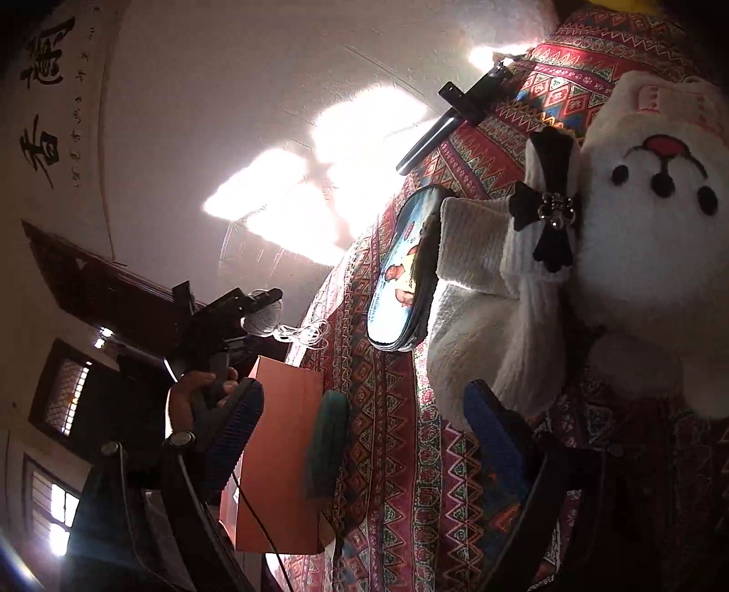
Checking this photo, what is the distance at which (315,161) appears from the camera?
1.841ft

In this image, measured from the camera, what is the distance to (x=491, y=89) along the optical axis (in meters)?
0.295

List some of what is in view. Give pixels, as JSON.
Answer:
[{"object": "white plush bear", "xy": [638, 227]}]

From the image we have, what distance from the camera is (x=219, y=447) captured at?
0.069 metres

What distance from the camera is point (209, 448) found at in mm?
64

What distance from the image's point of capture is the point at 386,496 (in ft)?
0.748

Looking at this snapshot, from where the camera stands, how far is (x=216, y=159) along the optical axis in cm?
53.8

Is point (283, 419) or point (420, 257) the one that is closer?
point (420, 257)

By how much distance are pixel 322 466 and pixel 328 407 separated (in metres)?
0.086

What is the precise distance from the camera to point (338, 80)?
0.415 metres

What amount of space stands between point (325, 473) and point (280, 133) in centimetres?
62.9

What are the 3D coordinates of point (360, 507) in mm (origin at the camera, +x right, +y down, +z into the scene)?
(-1, 233, 252)

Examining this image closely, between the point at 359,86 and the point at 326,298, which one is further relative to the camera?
the point at 326,298

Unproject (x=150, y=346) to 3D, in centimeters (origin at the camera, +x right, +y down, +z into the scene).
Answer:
(-136.5, 29.5, 142.0)

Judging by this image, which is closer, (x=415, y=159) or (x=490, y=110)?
(x=490, y=110)

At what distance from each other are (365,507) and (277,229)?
666 millimetres

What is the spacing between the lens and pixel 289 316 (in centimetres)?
102.6

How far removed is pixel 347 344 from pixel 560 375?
34.9 cm
